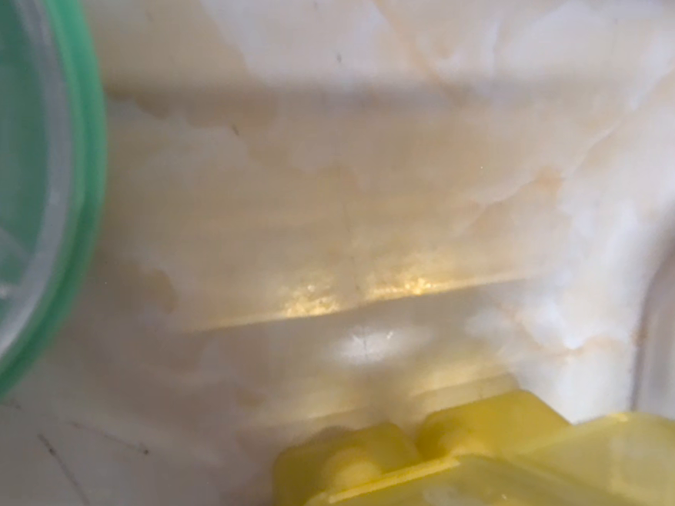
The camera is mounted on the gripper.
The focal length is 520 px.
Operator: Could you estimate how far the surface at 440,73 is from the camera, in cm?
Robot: Roughly 7.9 cm.
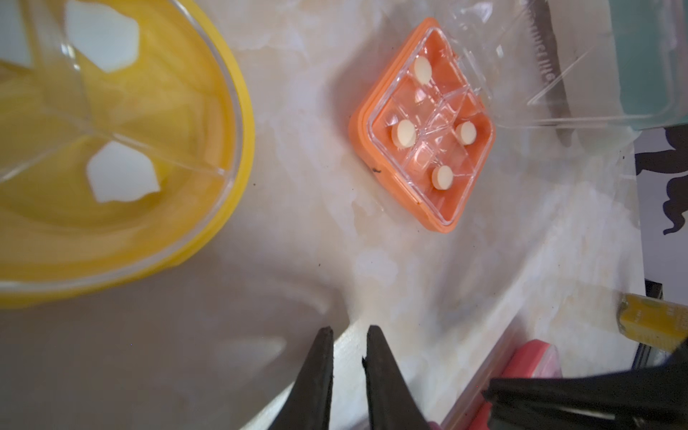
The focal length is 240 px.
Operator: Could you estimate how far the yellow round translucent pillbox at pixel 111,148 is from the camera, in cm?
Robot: Roughly 6.0 cm.
